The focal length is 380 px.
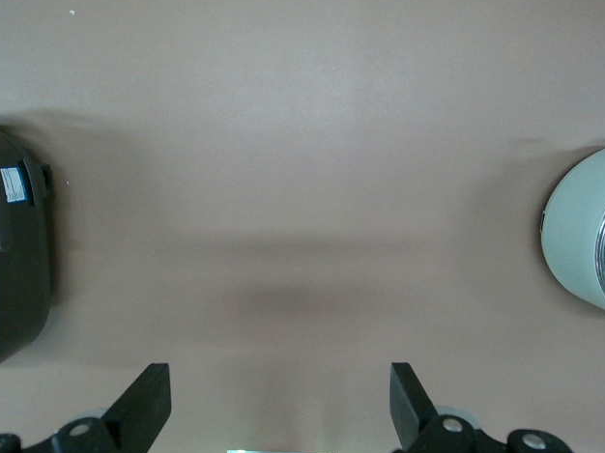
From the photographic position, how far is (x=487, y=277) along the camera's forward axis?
59.4 cm

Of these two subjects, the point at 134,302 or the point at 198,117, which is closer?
the point at 198,117

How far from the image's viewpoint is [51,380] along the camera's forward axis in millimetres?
647

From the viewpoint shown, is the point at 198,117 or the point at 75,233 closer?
the point at 198,117

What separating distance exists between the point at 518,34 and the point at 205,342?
2.192 feet

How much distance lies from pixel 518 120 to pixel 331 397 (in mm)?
534

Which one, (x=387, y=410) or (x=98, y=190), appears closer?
(x=98, y=190)

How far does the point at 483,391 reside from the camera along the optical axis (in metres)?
0.633

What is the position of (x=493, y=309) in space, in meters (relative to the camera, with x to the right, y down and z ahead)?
(0.311, 0.136, 0.604)

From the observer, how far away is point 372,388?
25.04 inches

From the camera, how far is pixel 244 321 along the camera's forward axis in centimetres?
61.8

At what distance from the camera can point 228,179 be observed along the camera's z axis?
573 millimetres

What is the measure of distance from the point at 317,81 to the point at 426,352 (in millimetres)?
466

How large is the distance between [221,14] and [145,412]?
1.776 feet

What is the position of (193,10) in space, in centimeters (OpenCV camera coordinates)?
(-15.3, -30.5, 52.8)

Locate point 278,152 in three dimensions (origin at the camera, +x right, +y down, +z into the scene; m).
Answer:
(-0.035, -0.111, 0.563)

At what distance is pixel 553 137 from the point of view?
55.0 cm

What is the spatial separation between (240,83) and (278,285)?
0.313m

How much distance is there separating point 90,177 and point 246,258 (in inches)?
10.70

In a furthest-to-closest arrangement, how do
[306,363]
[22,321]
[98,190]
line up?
1. [306,363]
2. [98,190]
3. [22,321]

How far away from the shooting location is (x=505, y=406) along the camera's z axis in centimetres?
63.7

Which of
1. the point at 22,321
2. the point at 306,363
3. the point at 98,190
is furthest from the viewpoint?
the point at 306,363

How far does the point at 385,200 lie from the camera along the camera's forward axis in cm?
57.4
